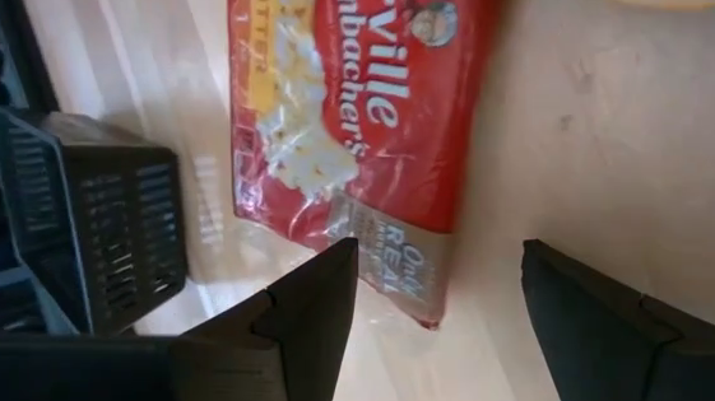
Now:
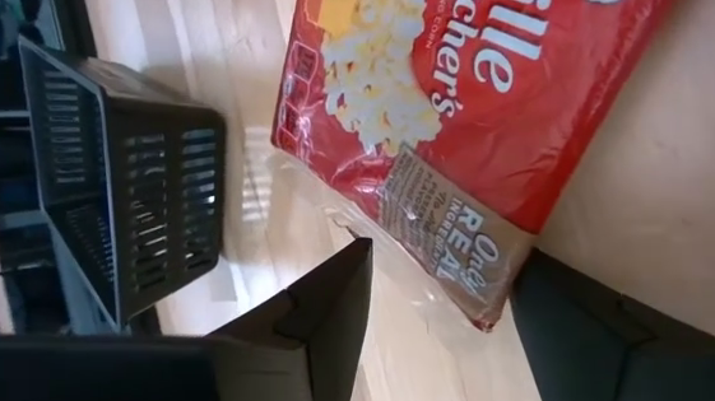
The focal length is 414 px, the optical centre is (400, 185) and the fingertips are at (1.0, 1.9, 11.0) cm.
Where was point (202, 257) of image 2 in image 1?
[169, 281]
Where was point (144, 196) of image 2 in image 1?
[108, 232]
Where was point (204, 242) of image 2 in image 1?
[169, 266]
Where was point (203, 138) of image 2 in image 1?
[157, 172]
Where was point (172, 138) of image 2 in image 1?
[128, 176]
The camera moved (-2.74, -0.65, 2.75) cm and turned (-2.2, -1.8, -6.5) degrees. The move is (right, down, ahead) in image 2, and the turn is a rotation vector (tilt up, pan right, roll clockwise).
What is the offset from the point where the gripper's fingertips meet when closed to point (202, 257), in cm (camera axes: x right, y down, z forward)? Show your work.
Same point in image 1: (169, 281)
Lens distortion: small
Without the rotation = (169, 281) rotated by (2.2, 1.8, 6.5) degrees = (179, 238)
Parallax in x = 179 - 202 = -23 px
Pixels from centre = 179 - 400 = -221 px
Depth = (focal length * move right - pixels from centre * move ahead) / parallax = (414 * (-2.74) - (-221) * 2.75) / (-23) = (-1134.36 - (-607.75)) / (-23) = -526.61 / (-23) = 22.9 cm
Right of the camera: about -11.1 cm
Down from the camera: about 4.0 cm
From the fingertips = (right, down, depth) - fingertips = (-11.1, 4.0, 22.9) - (1.0, 1.9, 11.0) = (-12.1, 2.1, 11.9) cm
Is that point where the fingertips would close? no
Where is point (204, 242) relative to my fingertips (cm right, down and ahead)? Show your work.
Same point in image 1: (169, 266)
Lens distortion: small
Without the rotation = (169, 266) rotated by (2.2, 1.8, 6.5) degrees = (180, 223)
Parallax in x = 180 - 204 = -24 px
Pixels from centre = 180 - 400 = -220 px
Depth = (focal length * move right - pixels from centre * move ahead) / parallax = (414 * (-2.74) - (-220) * 2.75) / (-24) = (-1134.36 - (-605)) / (-24) = -529.36 / (-24) = 22.1 cm
Right of the camera = (x - centre x) * depth / focal length = (204 - 400) * 22.1 / 414 = -10.5 cm
Down from the camera = (y - centre y) * depth / focal length = (242 - 185) * 22.1 / 414 = 3.0 cm
From the fingertips = (right, down, depth) - fingertips = (-10.5, 3.0, 22.1) - (1.0, 1.9, 11.0) = (-11.5, 1.1, 11.1) cm
Is that point where the fingertips would close? no
